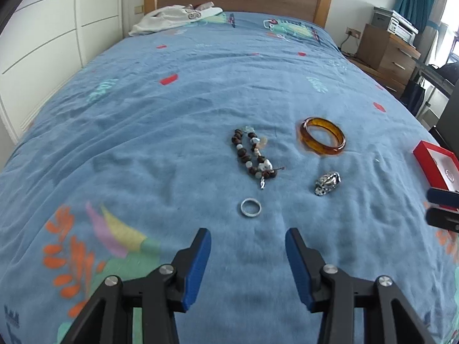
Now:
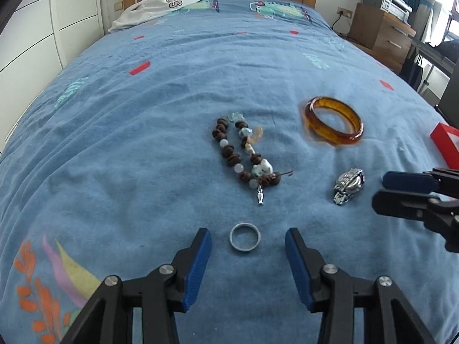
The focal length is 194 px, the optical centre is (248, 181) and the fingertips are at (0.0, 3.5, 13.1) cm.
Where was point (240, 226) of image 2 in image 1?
[248, 201]
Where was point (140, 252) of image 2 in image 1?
[177, 212]
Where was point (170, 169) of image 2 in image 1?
[201, 160]
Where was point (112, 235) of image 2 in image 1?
[154, 202]
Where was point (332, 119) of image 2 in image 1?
[321, 135]
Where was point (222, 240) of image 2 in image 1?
[236, 208]
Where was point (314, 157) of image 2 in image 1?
[303, 161]
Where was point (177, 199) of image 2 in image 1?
[205, 181]
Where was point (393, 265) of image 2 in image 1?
[358, 241]
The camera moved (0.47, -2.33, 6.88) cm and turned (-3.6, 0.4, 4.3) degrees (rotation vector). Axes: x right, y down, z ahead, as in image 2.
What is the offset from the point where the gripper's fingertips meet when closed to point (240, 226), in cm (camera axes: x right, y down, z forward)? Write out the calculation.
Same point in image 1: (248, 201)
Lens distortion: small
With the camera's turn undone = (248, 201) rotated by (3.6, -0.4, -4.3) degrees = (248, 189)
Parallax in y = 189 − 226 = -37 px
Pixels from centre = 189 − 181 = 8 px
Depth = (focal length × move down − pixels from centre × move ahead) ÷ parallax = (194 × (-2.33) − 8 × 6.88) ÷ (-37) = (-452.02 − 55.04) ÷ (-37) = -507.06 ÷ (-37) = 13.7 cm
Right of the camera = (x − centre x) × depth ÷ focal length = (240 − 248) × 13.7 ÷ 194 = -0.6 cm
Down from the camera = (y − centre y) × depth ÷ focal length = (226 − 181) × 13.7 ÷ 194 = 3.2 cm
From the fingertips = (right, down, depth) − fingertips = (-0.6, 3.2, 13.7) − (0.0, 3.5, 13.1) = (-0.6, -0.3, 0.6) cm
Would closing now pinch that exact spot? maybe
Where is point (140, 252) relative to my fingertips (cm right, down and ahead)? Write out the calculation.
Same point in image 1: (177, 212)
Lens distortion: too large to triangulate
Depth by eye ≈ 11.1 cm
Right of the camera ≈ -7.4 cm
Down from the camera ≈ 4.8 cm
From the fingertips = (right, down, depth) − fingertips = (-7.4, 4.8, 11.1) − (0.0, 3.5, 13.1) = (-7.4, 1.3, -2.0) cm
Would closing now pinch that exact spot? no
